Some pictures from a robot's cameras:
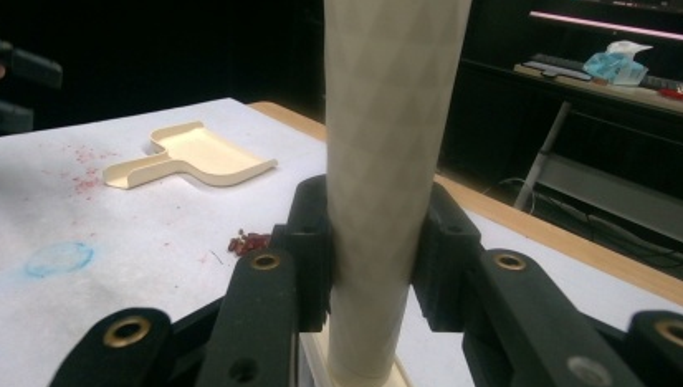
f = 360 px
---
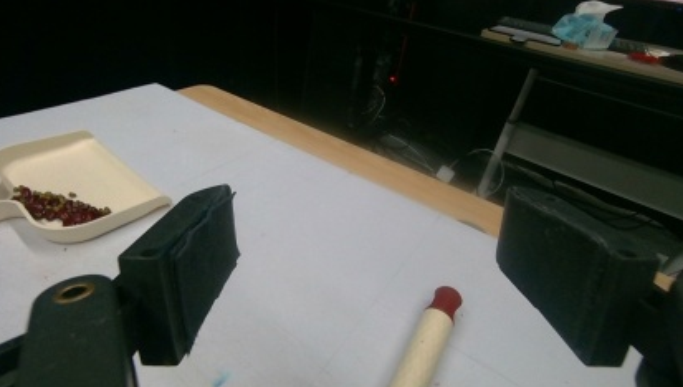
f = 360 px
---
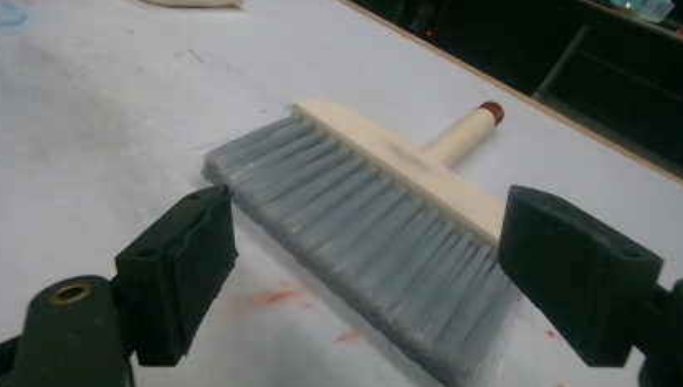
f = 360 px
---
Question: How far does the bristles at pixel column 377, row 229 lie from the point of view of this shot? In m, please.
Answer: Around 0.165 m.

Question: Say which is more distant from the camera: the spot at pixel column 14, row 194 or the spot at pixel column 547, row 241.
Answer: The spot at pixel column 14, row 194.

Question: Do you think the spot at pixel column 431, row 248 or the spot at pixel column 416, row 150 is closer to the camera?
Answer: The spot at pixel column 431, row 248.

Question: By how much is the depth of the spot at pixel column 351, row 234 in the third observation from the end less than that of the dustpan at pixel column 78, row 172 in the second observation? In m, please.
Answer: 0.296 m.

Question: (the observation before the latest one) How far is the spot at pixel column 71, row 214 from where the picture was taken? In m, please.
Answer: Around 0.314 m.

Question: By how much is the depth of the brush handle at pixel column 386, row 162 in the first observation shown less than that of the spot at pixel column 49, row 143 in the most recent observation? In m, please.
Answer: 0.097 m.

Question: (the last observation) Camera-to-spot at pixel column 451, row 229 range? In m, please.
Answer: Around 0.174 m.

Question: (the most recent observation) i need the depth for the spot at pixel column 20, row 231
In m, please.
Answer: Around 0.132 m.

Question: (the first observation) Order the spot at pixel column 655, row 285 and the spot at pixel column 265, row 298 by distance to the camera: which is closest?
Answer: The spot at pixel column 265, row 298.

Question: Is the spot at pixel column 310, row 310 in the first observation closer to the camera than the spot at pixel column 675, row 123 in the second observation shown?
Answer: Yes.

